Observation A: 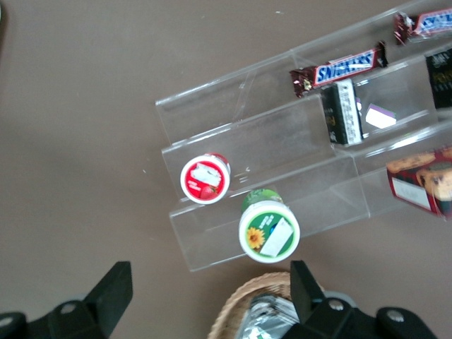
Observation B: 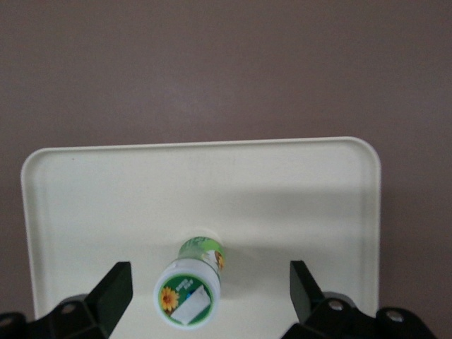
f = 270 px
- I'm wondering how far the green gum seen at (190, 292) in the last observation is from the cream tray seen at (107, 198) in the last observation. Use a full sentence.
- A string stretched from the cream tray seen at (107, 198) in the last observation to the green gum seen at (190, 292) in the last observation would measure 15.1 centimetres.
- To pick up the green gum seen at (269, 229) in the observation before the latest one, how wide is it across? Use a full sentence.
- The green gum seen at (269, 229) in the observation before the latest one measures 5.5 centimetres across.
